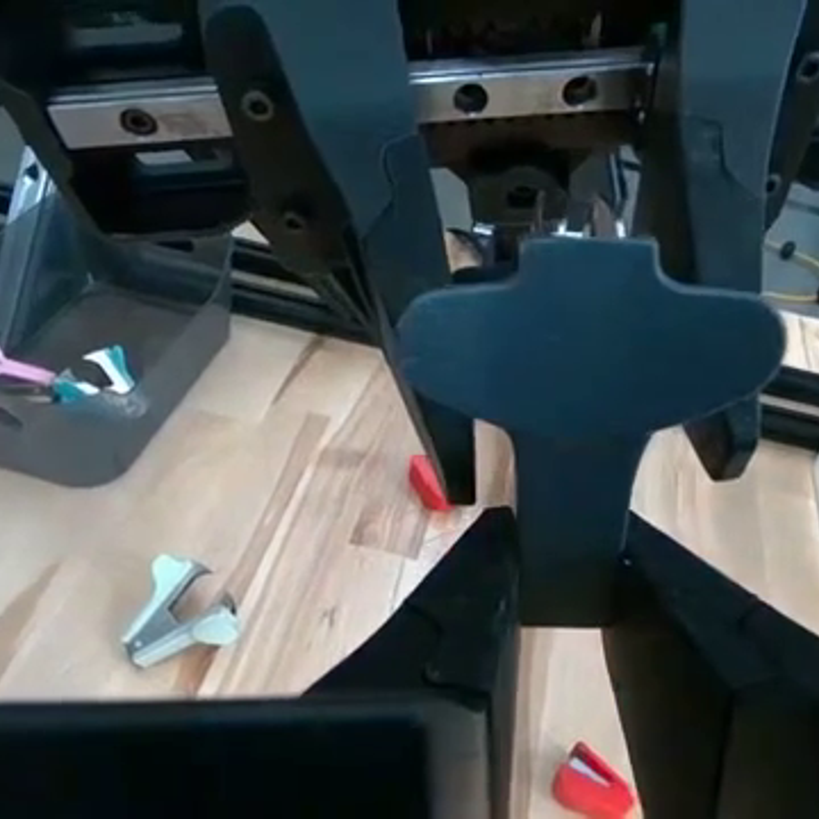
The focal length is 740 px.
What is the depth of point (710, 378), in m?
0.079
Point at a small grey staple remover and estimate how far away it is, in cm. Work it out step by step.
Position in the image: (155, 638)
Edge pixels: (159, 556), (186, 648)
Size in pixels = sqrt((186 - 159)^2 + (648 - 556)^2) = 96 px
True size ≈ 5.0 cm
Distance = focal length * true size / size in pixels = 740 * 5.0 / 96 = 38.5 cm
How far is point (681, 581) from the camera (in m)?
0.080
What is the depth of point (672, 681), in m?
0.073
